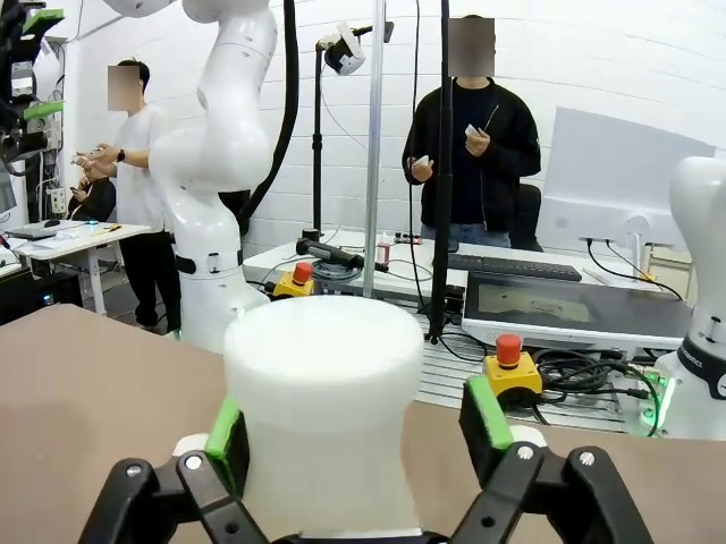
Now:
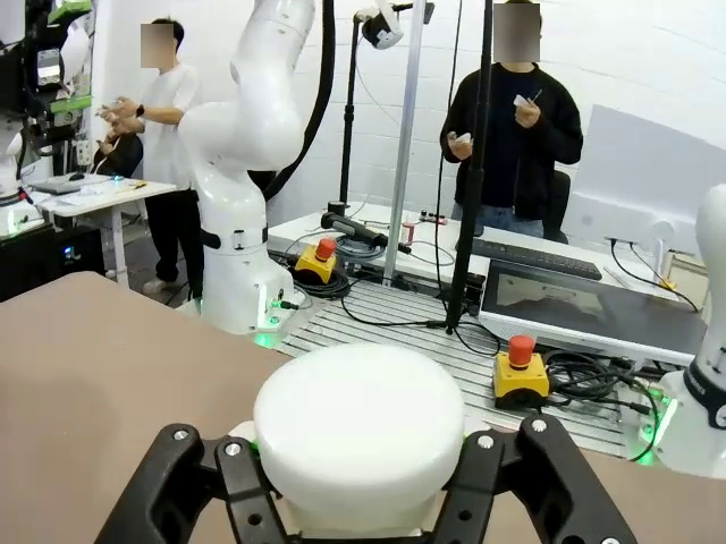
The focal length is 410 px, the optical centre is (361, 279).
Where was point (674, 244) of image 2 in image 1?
[651, 237]
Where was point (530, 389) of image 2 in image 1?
[523, 387]
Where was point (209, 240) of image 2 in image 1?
[184, 266]
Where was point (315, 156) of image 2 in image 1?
[286, 191]
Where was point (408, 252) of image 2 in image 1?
[386, 270]
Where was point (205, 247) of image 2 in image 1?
[181, 273]
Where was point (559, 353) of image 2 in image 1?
[548, 351]
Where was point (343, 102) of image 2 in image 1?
[310, 134]
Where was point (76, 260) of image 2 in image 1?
hidden
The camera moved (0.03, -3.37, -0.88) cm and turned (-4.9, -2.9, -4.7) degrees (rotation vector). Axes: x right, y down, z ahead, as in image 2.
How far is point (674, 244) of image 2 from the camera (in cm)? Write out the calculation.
Match in image 1: (651, 237)
Lens distortion: too large to triangulate
Depth by eye ~ 90.1 cm
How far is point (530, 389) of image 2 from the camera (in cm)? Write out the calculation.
Match in image 1: (523, 387)
Lens distortion: too large to triangulate
Depth by eye ~ 55.6 cm
